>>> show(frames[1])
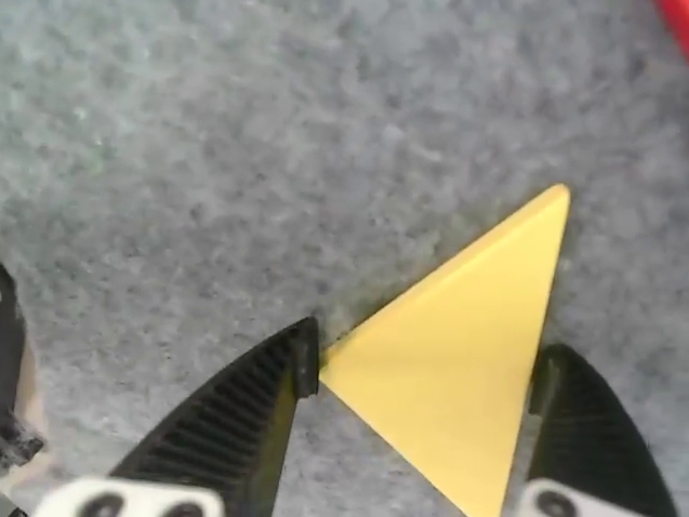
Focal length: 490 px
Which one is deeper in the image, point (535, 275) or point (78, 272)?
Point (78, 272).
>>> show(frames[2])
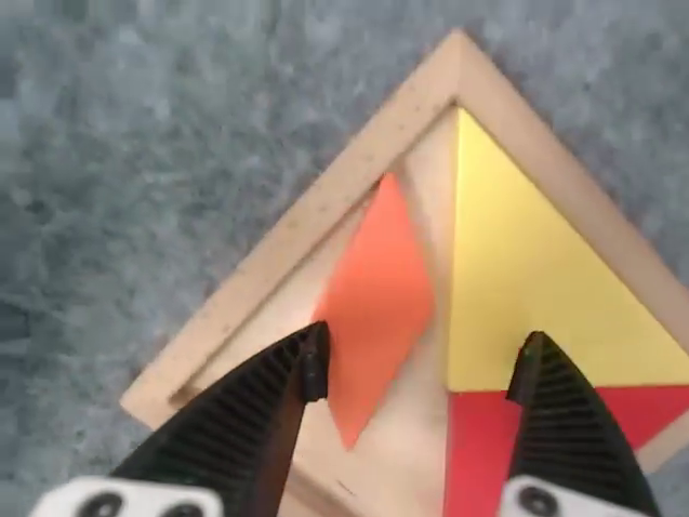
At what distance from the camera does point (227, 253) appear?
13.0 cm.
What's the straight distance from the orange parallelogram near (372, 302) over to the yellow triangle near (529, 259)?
4.0 cm.
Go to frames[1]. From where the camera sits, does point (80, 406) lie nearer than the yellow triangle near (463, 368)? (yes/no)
No.
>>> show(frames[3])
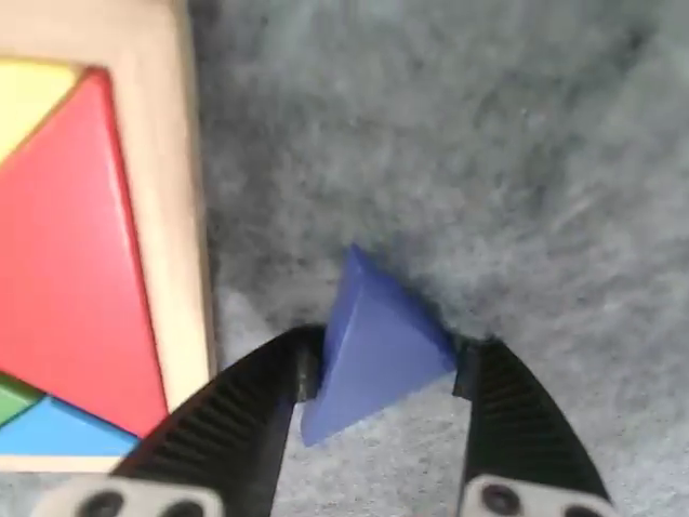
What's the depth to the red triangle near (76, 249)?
8.8 cm.
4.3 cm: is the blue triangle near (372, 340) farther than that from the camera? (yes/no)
Yes.
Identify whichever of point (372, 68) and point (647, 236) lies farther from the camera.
Point (647, 236).
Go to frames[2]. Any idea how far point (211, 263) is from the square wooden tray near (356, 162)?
4.8 cm.
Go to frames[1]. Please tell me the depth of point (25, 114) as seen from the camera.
10.3 cm.
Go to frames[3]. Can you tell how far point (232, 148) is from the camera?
8.5 cm.
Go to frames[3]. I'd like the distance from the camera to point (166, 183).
8.0 cm.
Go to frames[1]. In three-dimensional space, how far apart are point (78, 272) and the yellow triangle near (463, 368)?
9.4 cm.
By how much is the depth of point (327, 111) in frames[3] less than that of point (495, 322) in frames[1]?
2.2 cm.
